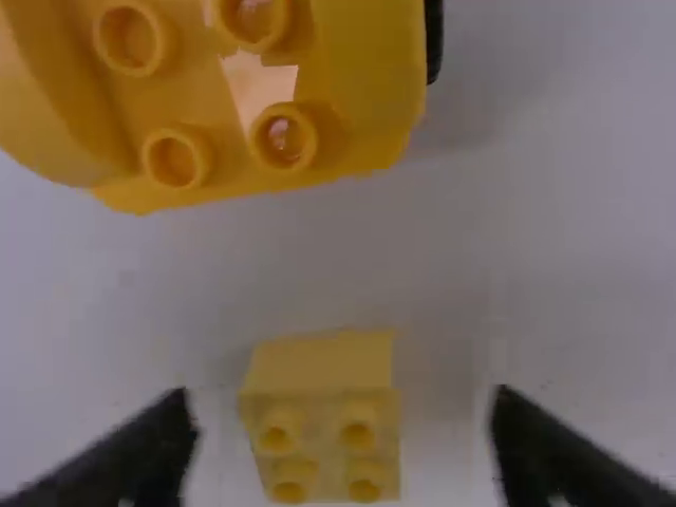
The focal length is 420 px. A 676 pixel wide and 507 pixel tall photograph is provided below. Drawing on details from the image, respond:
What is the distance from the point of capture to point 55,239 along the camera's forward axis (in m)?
0.091

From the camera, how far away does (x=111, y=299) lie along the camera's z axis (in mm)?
97

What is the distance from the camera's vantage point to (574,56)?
2.73 inches

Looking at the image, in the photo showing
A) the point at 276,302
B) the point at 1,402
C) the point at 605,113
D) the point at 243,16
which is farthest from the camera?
the point at 1,402

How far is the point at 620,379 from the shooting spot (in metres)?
0.099

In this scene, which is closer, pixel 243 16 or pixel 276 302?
pixel 243 16

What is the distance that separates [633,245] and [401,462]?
0.263 feet

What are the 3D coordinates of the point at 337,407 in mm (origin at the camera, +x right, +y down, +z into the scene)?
(0, 29, 81)

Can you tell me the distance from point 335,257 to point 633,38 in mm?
65

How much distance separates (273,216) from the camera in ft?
0.280

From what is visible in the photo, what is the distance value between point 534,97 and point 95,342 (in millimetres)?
112

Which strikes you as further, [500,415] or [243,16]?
[500,415]

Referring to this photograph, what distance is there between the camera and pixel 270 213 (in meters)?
0.085

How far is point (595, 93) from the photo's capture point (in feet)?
0.235

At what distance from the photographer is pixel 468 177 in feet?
0.261

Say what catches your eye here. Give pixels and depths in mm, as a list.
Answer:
- small pale-yellow four-stud brick (322, 424): 81 mm

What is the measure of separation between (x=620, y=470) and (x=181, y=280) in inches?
3.44

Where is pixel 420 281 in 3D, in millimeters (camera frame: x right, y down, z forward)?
(18, 5, 90)
